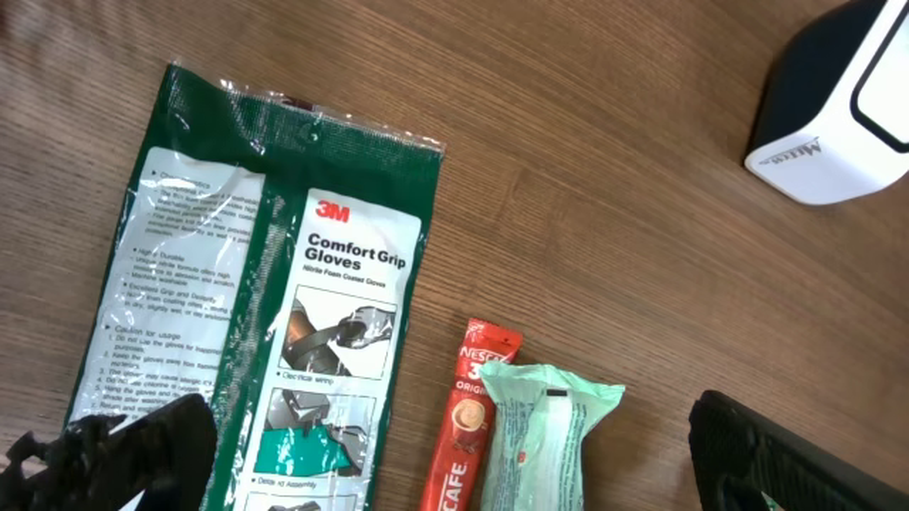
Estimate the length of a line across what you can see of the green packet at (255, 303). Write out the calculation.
True size ≈ 13.3 cm
Opposite edges: (108, 265), (402, 342)
Size in the image = √((402 − 108)² + (342 − 265)²) = 304 px
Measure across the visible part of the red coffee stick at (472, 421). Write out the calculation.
True size ≈ 2.5 cm
Opposite edges: (445, 413), (489, 427)
Size in the image = √((489 − 445)² + (427 − 413)²) = 46 px
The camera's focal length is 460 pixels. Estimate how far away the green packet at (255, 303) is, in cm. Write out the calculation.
Depth = focal length × true size / size in the image = 460 × 13.3 / 304 = 20.1 cm
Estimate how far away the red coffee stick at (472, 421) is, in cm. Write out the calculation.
Depth = focal length × true size / size in the image = 460 × 2.5 / 46 = 25.0 cm
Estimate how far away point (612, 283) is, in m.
0.29
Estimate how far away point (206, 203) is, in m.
0.20
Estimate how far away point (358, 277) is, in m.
0.22
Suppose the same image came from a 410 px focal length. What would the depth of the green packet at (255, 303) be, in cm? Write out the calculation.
Depth = focal length × true size / size in the image = 410 × 13.3 / 304 = 17.9 cm
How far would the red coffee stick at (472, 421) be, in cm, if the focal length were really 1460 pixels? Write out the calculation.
Depth = focal length × true size / size in the image = 1460 × 2.5 / 46 = 79.3 cm
